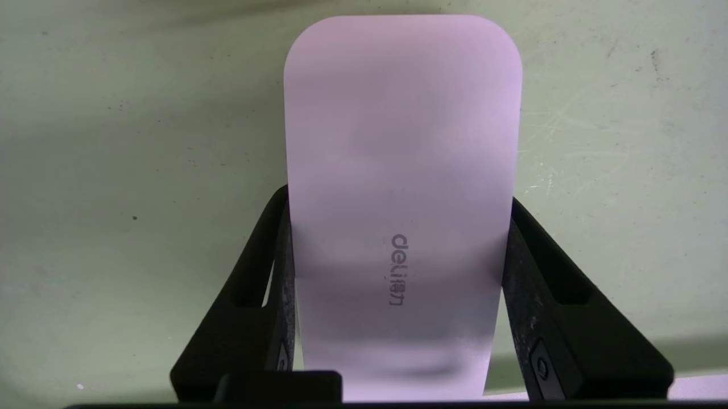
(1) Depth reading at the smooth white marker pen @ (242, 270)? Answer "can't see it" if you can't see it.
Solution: can't see it
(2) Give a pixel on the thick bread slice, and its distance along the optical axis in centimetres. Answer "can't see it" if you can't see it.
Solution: can't see it
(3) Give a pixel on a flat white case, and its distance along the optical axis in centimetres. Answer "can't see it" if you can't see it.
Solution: (401, 170), 10.3 cm
